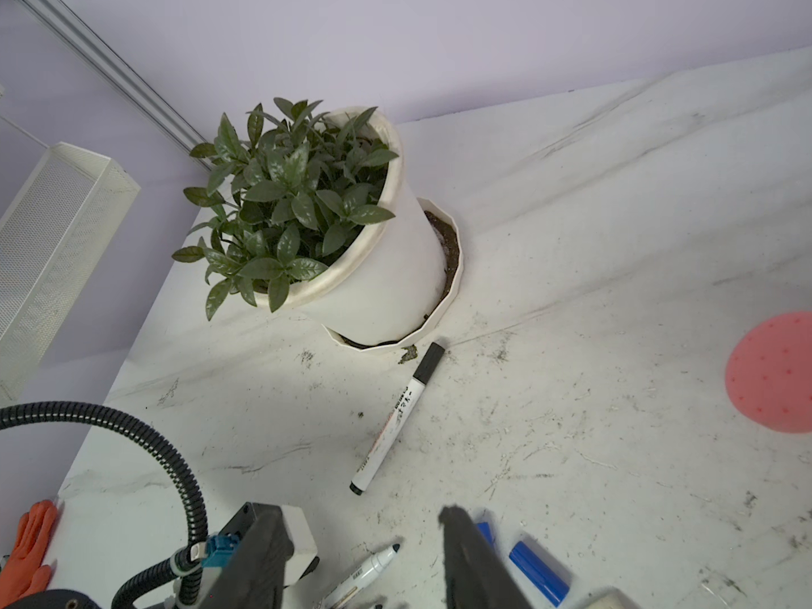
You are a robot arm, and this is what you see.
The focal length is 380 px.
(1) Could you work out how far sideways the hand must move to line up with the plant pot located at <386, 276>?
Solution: Roughly 2.4 cm to the right.
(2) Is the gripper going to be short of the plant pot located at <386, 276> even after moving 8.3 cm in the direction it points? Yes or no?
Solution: Yes.
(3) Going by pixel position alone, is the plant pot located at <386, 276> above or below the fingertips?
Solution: The plant pot located at <386, 276> appears above the fingertips in the image.
